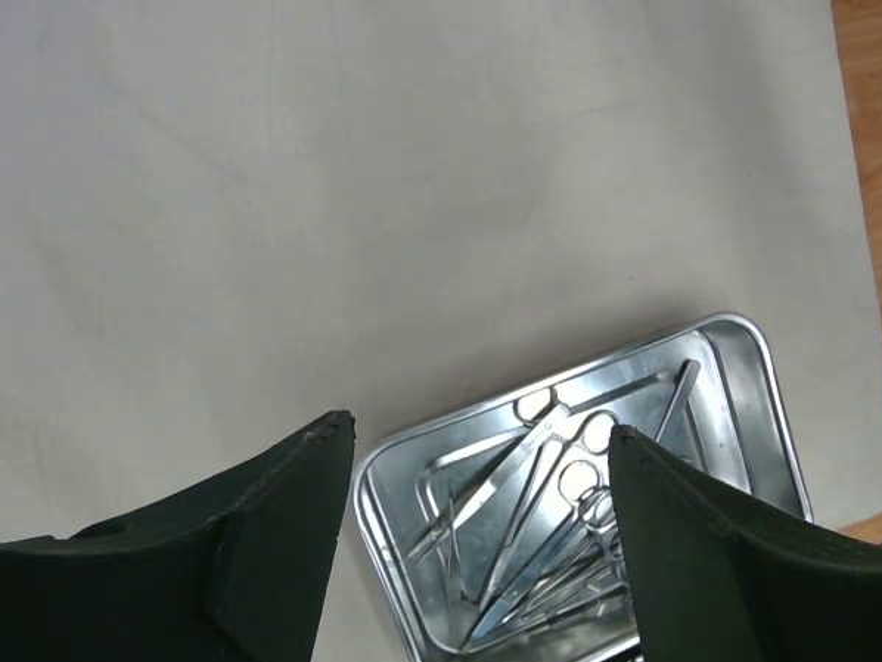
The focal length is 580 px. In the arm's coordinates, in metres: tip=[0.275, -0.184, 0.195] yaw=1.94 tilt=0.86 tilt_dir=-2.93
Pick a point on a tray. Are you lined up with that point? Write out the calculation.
Tray: at (732, 434)
Going straight down, the gripper lands at: (423, 383)
Error right in the picture ≈ 0.196 m
Error up in the picture ≈ -0.030 m
Picture right, in the arm's axes = (cos(yaw), sin(yaw)) = (cos(1.94), sin(1.94)) = (-0.361, 0.933)
Picture up, in the arm's axes = (-sin(yaw), cos(yaw)) = (-0.933, -0.361)
Move = error right · picture right + error up · picture up = 0.196 · (-0.361, 0.933) + (-0.030) · (-0.933, -0.361) = (-0.043, 0.194) m
Target = tip + move = (0.275, -0.184) + (-0.043, 0.194) = (0.232, 0.010) m
Length of the move = √((-0.043)² + 0.194²) = 0.199 m
Lined up (within 0.02 m)? 0.199 ≥ 0.02, so no
